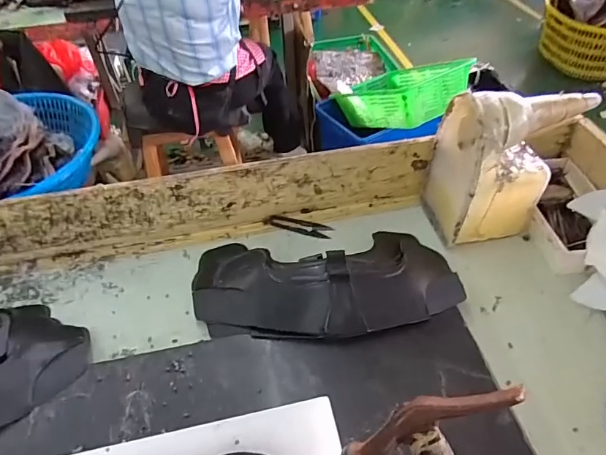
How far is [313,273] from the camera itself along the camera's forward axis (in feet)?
1.704

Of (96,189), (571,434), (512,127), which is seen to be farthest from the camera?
(96,189)

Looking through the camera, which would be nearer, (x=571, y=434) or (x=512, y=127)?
(x=571, y=434)

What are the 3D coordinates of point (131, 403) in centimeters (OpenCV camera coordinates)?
(-17.9, 18.4, 44.9)

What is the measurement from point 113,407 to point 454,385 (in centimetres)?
35.4

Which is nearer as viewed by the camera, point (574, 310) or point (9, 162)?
point (574, 310)

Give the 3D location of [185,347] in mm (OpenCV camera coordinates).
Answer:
(-135, 138, 493)

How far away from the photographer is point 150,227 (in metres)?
0.642

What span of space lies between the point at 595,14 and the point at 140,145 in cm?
244.4

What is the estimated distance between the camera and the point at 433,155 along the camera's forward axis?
628 mm

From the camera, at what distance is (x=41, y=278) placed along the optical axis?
62.2 centimetres

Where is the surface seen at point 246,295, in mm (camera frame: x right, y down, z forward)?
(-70, 84, 531)

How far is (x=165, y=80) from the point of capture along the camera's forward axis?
3.818 feet

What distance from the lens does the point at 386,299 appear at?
505 millimetres

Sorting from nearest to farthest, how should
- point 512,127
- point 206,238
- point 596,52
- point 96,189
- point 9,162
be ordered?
point 512,127, point 96,189, point 206,238, point 9,162, point 596,52

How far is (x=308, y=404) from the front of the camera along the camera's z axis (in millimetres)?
416

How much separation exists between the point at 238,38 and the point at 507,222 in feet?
2.851

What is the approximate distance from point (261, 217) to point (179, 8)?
0.641m

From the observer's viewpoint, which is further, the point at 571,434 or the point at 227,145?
the point at 227,145

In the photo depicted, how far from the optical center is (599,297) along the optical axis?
0.527 meters

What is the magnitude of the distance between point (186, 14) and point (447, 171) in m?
0.768

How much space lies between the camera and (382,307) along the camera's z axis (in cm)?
49.8

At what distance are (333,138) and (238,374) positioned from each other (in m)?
1.062
